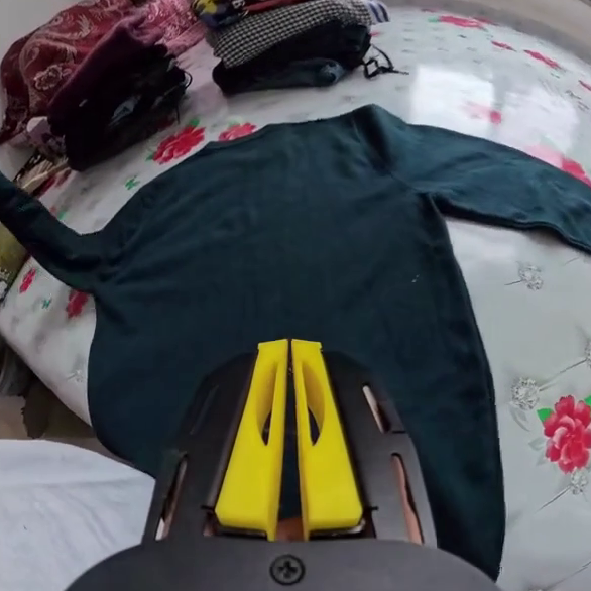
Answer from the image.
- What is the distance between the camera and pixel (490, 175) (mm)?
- 448 millimeters
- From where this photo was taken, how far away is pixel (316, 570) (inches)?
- 1.5 inches
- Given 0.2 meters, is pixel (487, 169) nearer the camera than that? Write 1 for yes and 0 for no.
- 0
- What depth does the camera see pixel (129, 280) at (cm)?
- 50.3 centimeters
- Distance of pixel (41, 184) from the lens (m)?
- 1.059 meters
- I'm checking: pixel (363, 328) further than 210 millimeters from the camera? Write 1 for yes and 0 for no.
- 1
